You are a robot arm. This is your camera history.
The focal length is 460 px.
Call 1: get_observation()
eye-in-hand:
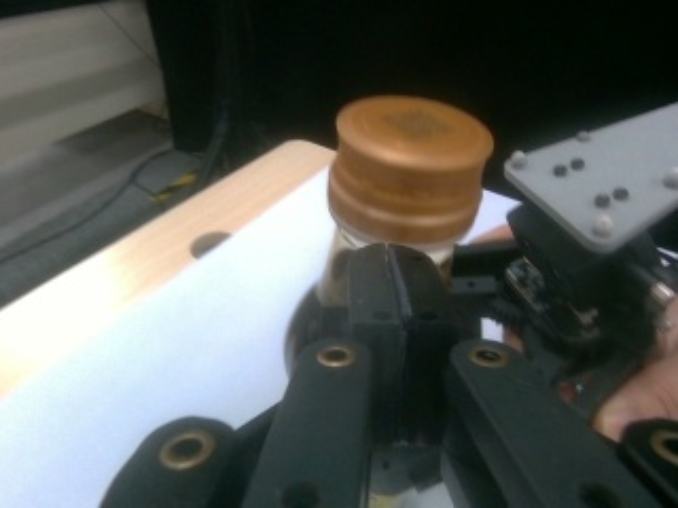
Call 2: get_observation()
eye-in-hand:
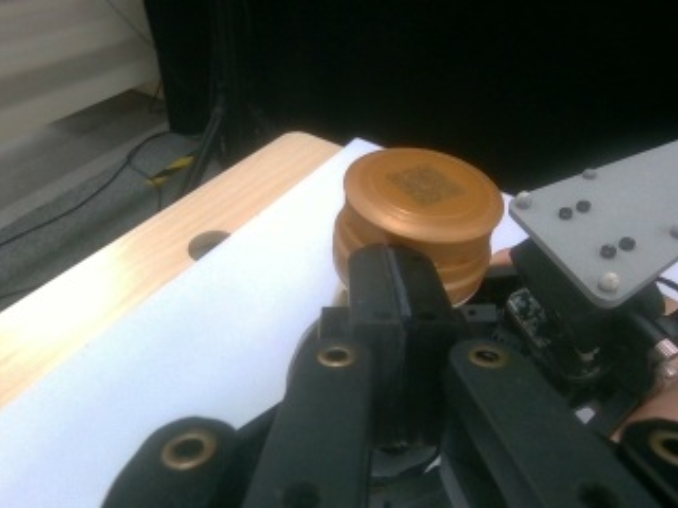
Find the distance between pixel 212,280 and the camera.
roughly 408 millimeters
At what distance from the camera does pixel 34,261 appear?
roughly 1282 millimeters
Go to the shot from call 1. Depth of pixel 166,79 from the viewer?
roughly 1519 millimeters
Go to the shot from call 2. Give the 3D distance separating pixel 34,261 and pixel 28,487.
roughly 1216 millimeters
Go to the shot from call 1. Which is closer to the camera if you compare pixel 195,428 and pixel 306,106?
pixel 195,428
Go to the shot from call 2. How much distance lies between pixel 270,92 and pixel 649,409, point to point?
roughly 1197 millimeters
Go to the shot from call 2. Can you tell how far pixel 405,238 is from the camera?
roughly 119 millimeters
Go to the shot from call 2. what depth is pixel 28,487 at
roughly 273 millimeters
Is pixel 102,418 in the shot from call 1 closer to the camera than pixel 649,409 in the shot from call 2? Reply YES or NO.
NO
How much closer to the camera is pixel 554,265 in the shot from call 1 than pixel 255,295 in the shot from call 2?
242 millimeters
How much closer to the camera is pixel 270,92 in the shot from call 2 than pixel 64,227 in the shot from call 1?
229 millimeters
